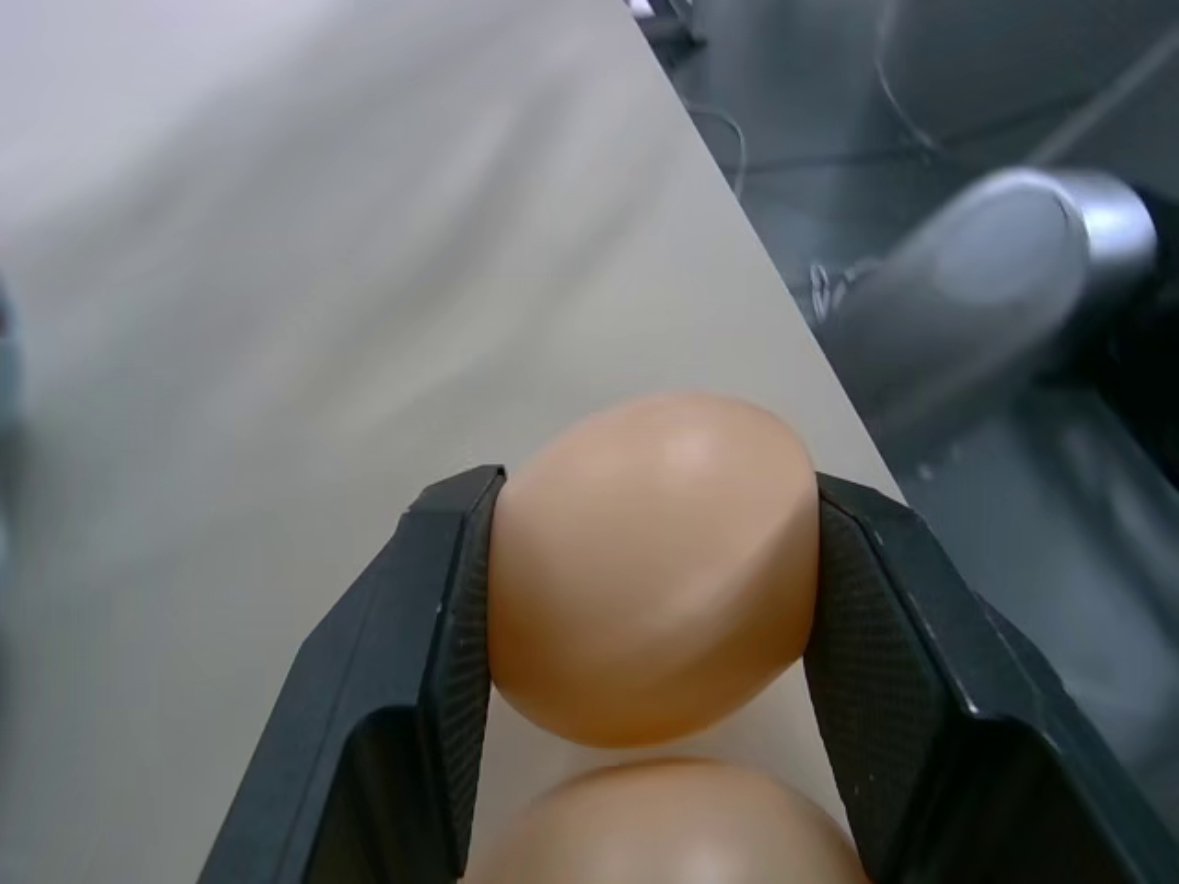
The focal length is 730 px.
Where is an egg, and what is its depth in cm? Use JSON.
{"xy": [653, 571], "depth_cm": 7.7}
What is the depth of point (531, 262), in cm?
17.3
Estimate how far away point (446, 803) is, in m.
0.064
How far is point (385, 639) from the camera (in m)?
0.064
